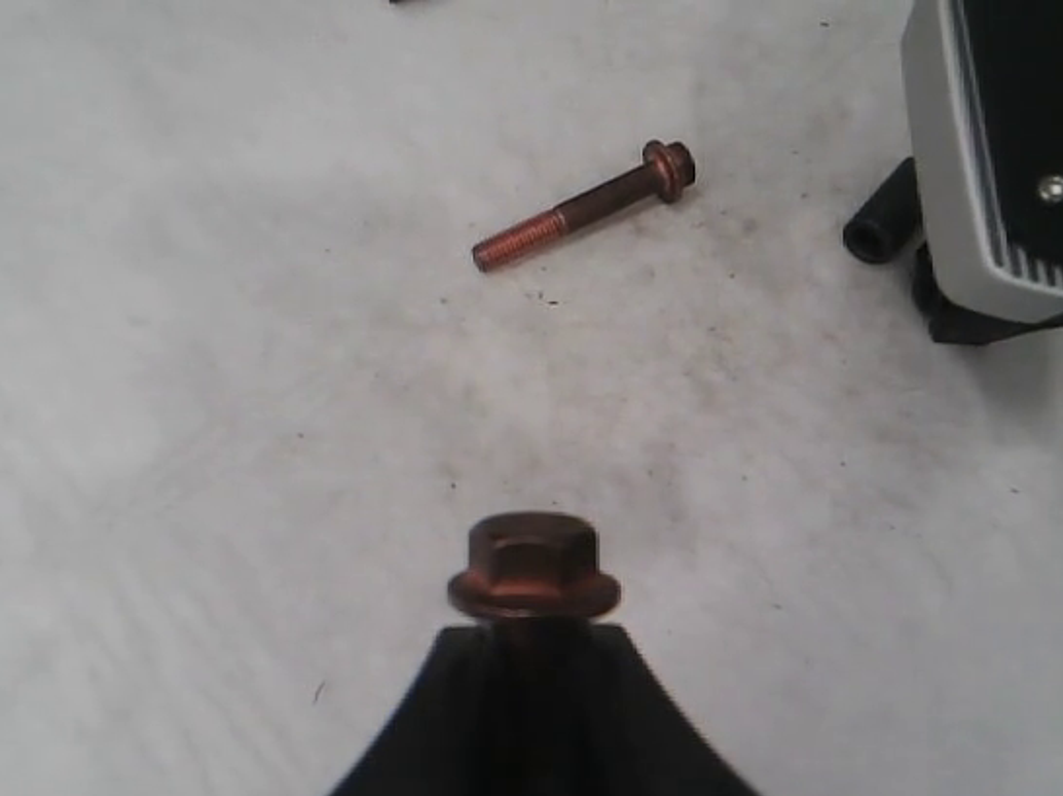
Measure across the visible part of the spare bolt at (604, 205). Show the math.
Real size ≈ 6.7 cm
Edges: (496, 269), (689, 156)
Size in pixels = sqrt((689 - 496)^2 + (269 - 156)^2) = 224 px
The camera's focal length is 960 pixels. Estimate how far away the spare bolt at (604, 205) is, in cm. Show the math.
Depth = focal length * real size / size in pixels = 960 * 6.7 / 224 = 28.7 cm
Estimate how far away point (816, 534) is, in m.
0.28
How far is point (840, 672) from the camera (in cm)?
26.5
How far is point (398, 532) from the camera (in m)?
0.26
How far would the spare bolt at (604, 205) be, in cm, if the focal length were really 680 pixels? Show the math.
Depth = focal length * real size / size in pixels = 680 * 6.7 / 224 = 20.3 cm
